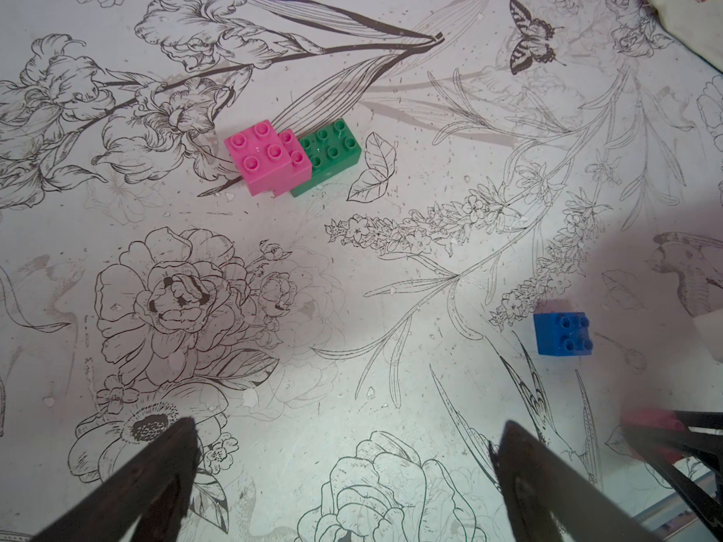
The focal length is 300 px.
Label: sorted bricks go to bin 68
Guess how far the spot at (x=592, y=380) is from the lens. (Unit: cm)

The photo places the spot at (x=592, y=380) at a depth of 27 cm.

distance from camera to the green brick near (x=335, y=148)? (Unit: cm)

The green brick near (x=335, y=148) lies at roughly 23 cm from the camera.

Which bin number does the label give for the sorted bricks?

The label says bin 68.

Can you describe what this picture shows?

A few colourful toy building bricks lie on a pale surface printed with flower drawings, with dark gripper parts visible at the edge.

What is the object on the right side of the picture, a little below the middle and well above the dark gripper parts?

It is a blue toy building brick with studs.

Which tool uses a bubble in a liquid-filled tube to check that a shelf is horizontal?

A spirit level

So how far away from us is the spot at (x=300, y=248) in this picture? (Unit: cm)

The spot at (x=300, y=248) lies at roughly 24 cm from the camera.

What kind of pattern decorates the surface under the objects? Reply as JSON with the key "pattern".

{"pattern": "line drawings of flowers and leaves"}

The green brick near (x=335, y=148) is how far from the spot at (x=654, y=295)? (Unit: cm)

Going straight from the spot at (x=654, y=295) to the green brick near (x=335, y=148) covers 32 cm.

